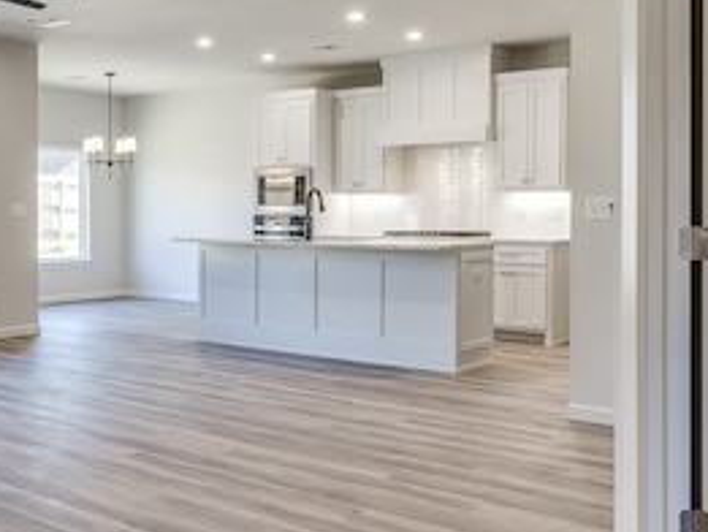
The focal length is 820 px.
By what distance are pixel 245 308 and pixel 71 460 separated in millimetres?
3363

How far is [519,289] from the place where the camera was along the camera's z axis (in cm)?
782

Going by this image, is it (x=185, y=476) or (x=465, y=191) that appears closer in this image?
(x=185, y=476)

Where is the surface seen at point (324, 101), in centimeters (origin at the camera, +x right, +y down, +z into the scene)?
(-35, -191, 937)

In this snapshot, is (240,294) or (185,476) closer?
(185,476)

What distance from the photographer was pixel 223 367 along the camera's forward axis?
629 cm

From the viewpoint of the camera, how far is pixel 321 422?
4.70 metres

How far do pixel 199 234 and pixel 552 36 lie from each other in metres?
5.35

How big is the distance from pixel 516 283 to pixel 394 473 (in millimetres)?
4327

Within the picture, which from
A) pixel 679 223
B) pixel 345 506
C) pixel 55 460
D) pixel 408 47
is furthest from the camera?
pixel 408 47

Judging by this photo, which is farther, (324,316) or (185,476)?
(324,316)

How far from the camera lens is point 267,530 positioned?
122 inches

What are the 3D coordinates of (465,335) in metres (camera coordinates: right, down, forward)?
(0.83, 0.51, 6.23)

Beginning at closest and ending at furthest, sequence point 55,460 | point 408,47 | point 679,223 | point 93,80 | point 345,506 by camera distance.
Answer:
point 679,223
point 345,506
point 55,460
point 408,47
point 93,80

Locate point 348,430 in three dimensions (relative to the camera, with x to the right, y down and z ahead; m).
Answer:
(-0.04, 0.90, 4.53)

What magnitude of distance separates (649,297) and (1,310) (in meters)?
7.10

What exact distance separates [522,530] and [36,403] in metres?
3.32

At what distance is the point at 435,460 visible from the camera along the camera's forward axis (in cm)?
401

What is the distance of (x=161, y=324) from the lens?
8.77m

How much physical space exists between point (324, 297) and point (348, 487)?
128 inches

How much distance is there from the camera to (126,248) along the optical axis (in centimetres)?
1172

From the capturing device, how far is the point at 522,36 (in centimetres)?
777

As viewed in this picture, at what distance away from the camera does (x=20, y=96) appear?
7875 millimetres
